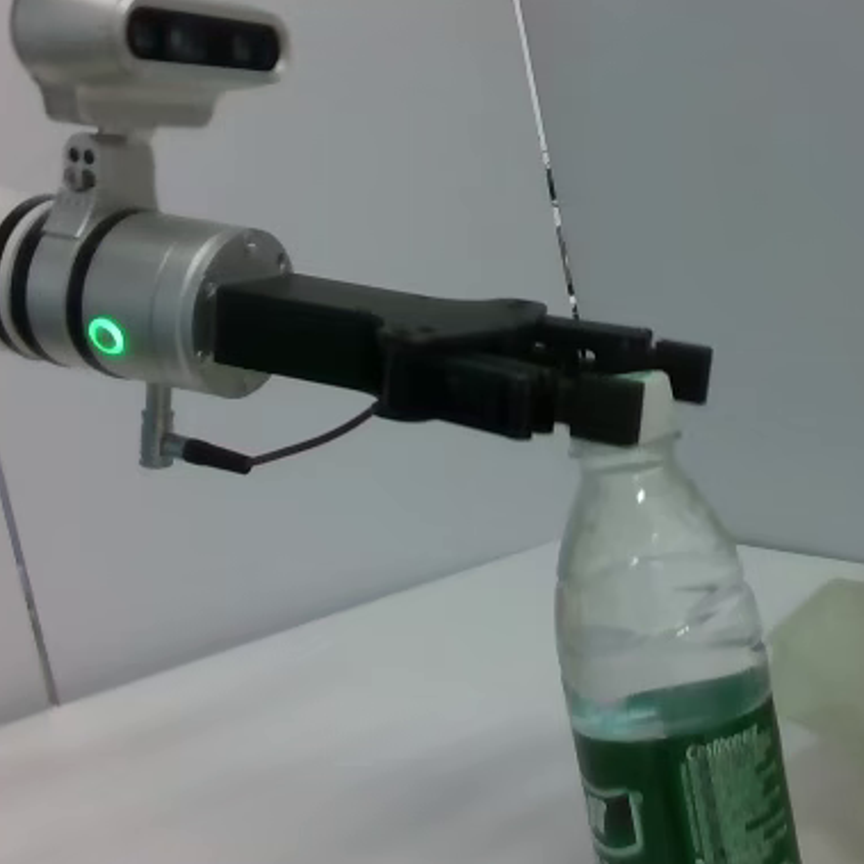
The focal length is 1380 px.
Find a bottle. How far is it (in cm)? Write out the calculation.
Position in the image: (659, 630)
Opposite edges: (562, 671), (762, 638)
Size in the image = √((762 - 562)² + (671 - 638)²) = 203 px
Physical size ≈ 5.7 cm
Depth = focal length · physical size / size in the image = 1380 · 5.7 / 203 = 38.7 cm
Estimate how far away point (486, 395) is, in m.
0.383
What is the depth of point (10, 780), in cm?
71.5
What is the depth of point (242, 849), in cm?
57.1
